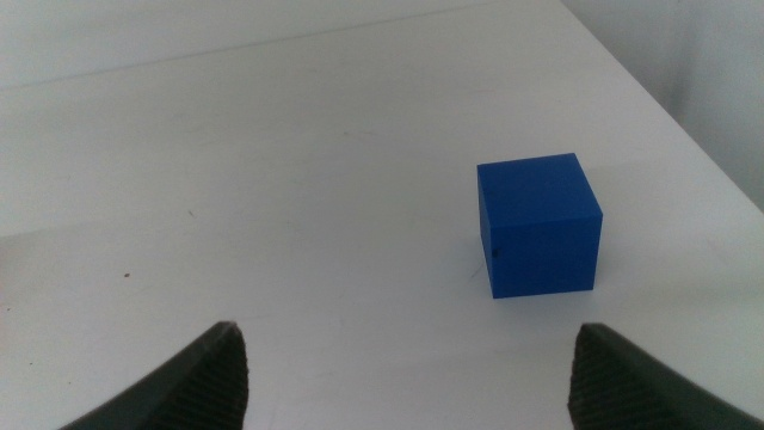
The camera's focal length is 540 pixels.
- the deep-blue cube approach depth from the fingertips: 138mm
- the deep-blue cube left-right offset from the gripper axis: right by 67mm
